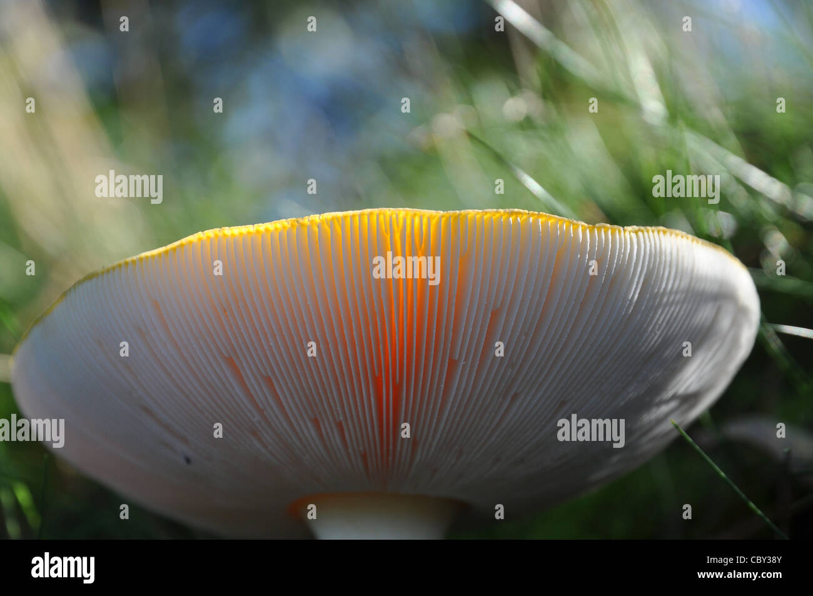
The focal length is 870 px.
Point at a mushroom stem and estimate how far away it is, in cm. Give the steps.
Location: (381, 515)
Endpoints: (297, 507), (454, 515)
Size in pixels = sqrt((454 - 297)^2 + (515 - 507)^2) = 157 px
True size ≈ 2.7 cm
Depth = focal length * true size / size in pixels = 870 * 2.7 / 157 = 15.0 cm
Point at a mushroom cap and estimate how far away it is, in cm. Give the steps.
Location: (382, 363)
Endpoints: (18, 391), (758, 323)
Size in pixels = sqrt((758 - 18)^2 + (391 - 323)^2) = 743 px
True size ≈ 10.7 cm
Depth = focal length * true size / size in pixels = 870 * 10.7 / 743 = 12.5 cm
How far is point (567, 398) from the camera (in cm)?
13.0
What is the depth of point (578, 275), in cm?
11.6
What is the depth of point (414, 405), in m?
0.129
